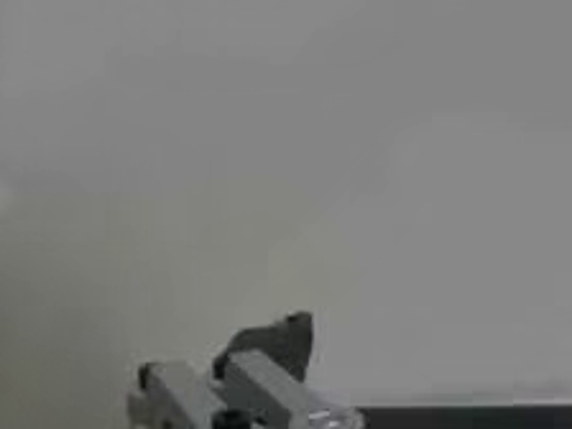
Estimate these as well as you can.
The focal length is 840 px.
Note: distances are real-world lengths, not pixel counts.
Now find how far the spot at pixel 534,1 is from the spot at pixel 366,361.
Around 0.31 meters.
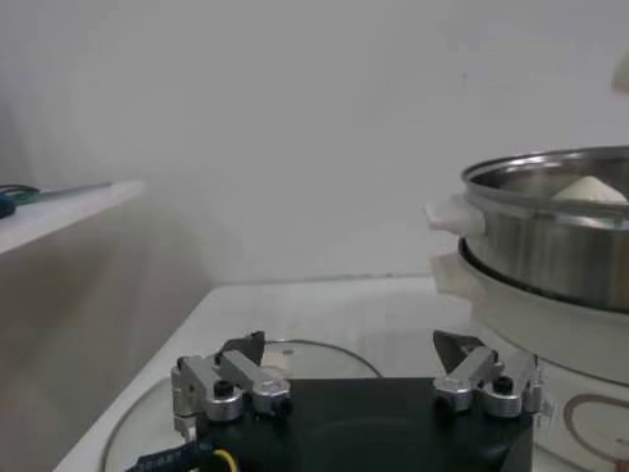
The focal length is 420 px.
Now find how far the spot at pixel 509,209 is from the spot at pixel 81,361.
Around 0.88 meters.
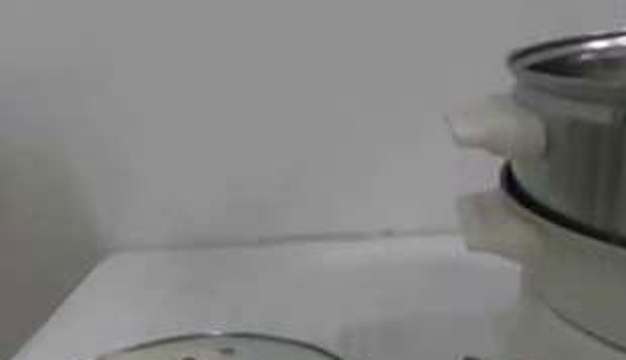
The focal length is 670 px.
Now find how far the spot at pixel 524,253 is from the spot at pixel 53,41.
Around 0.55 meters.
